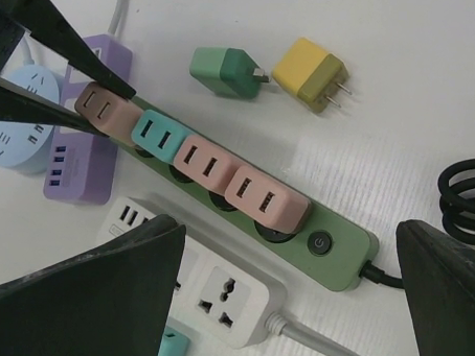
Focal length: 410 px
[request] Would the hand remain short of the round blue socket hub following a 28 centimeters forward move along its axis?
A: No
B: Yes
[reply] A: No
[request] Are the gripper and the teal plug located at (227, 71) aligned to within 4.1 centimeters?
A: Yes
B: No
[reply] B: No
[request] Are you pointing at the yellow plug located at (309, 73) closely enough that the miss is under 3 centimeters?
A: Yes
B: No
[reply] B: No
[request] How far should I advance the hand so its fingertips are level with the white power strip located at (227, 299)?
A: 2 centimeters
B: 6 centimeters
C: 3 centimeters
[reply] C: 3 centimeters
[request] how much further does the gripper need to advance to be level with the yellow plug located at (309, 73)
A: 11 centimeters
B: 17 centimeters
[reply] B: 17 centimeters
[request] Sideways adjustment for the white power strip located at (227, 299)?
A: right 4 centimeters
B: left 4 centimeters
[reply] B: left 4 centimeters
[request] How far must the jaws travel forward to reach the level of the teal plug located at (227, 71)?
A: 10 centimeters
B: 18 centimeters
[reply] B: 18 centimeters
